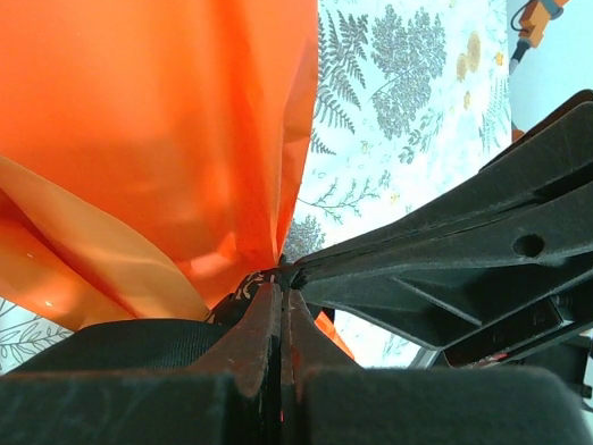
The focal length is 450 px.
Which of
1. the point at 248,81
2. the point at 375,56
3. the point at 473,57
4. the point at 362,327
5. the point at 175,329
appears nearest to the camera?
the point at 175,329

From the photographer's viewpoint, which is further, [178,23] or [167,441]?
[178,23]

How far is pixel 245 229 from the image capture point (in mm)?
214

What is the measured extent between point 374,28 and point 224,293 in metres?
0.249

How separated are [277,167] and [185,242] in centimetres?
5.5

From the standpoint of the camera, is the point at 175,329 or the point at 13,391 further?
the point at 175,329

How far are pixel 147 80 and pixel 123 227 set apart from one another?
63 millimetres

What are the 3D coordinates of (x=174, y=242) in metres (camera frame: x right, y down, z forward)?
(-0.056, 0.009, 0.202)

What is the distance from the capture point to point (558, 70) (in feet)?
2.118

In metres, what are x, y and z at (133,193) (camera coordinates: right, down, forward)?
(-0.070, -0.012, 0.188)

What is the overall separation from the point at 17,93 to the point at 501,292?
0.632 ft

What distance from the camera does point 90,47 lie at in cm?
16.7

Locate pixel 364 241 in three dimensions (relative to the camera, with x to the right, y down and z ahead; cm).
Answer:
(2.4, 0.7, 15.9)

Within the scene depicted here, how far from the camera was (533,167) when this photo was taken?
157 mm

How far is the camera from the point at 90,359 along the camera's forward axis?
144mm

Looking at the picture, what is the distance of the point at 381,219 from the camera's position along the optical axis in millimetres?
390

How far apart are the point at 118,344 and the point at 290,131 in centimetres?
12.3

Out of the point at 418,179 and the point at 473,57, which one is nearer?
the point at 418,179

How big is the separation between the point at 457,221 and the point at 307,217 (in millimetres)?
160

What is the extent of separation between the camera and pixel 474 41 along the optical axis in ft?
1.676

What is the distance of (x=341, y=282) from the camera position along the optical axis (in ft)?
0.510

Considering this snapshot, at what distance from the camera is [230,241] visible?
0.216 m

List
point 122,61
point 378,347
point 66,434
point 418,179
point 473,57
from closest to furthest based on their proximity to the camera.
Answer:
point 66,434 < point 122,61 < point 378,347 < point 418,179 < point 473,57
